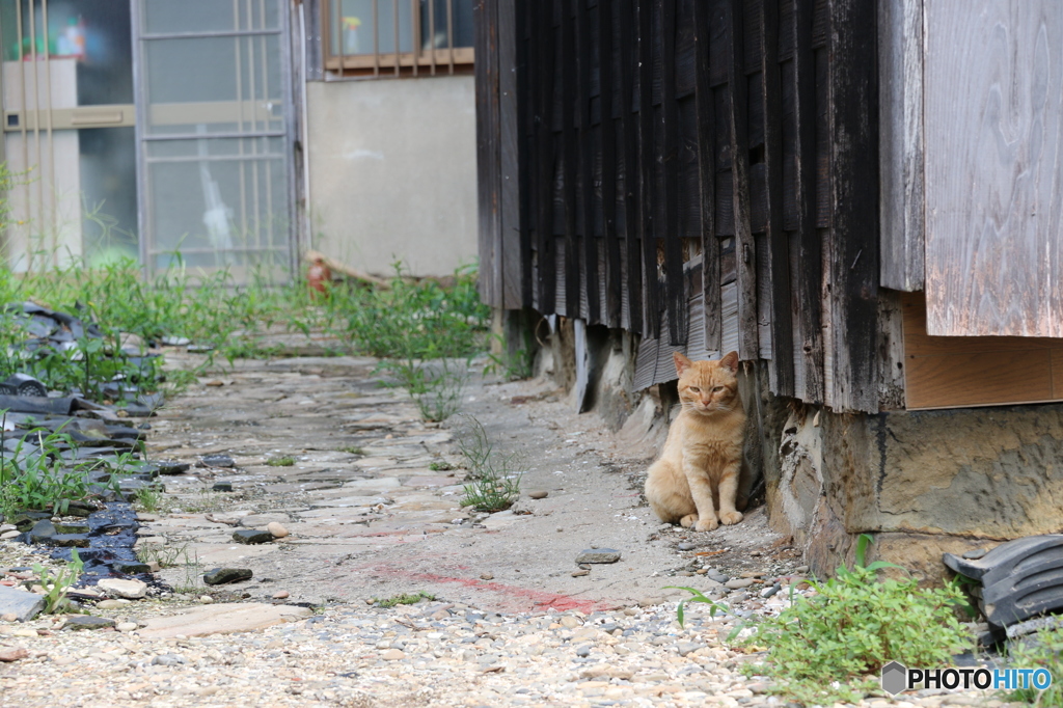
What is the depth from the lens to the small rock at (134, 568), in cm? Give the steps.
Opposite edges: (113, 568), (151, 568)
Actual size across the line of sight ≈ 12.5 cm
Size in the image = 151 - 113 = 38 px
Focal length ≈ 2100 px
Distance = focal length * actual size / size in the image = 2100 * 12.5 / 38 = 690.8 cm
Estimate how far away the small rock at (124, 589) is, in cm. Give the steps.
Opposite edges: (97, 586), (146, 588)
Actual size across the line of sight ≈ 15.3 cm
Size in the image = sqrt((146 - 97)^2 + (588 - 586)^2) = 49 px
Distance = focal length * actual size / size in the image = 2100 * 15.3 / 49 = 655.7 cm
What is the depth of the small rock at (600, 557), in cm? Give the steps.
Opposite edges: (576, 556), (620, 555)
Actual size across the line of sight ≈ 14.7 cm
Size in the image = sqrt((620 - 576)^2 + (556 - 555)^2) = 44 px
Distance = focal length * actual size / size in the image = 2100 * 14.7 / 44 = 701.6 cm
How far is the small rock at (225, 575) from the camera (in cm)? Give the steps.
Opposite edges: (203, 577), (252, 572)
Actual size across the line of sight ≈ 15.9 cm
Size in the image = sqrt((252 - 203)^2 + (577 - 572)^2) = 49 px
Distance = focal length * actual size / size in the image = 2100 * 15.9 / 49 = 681.4 cm
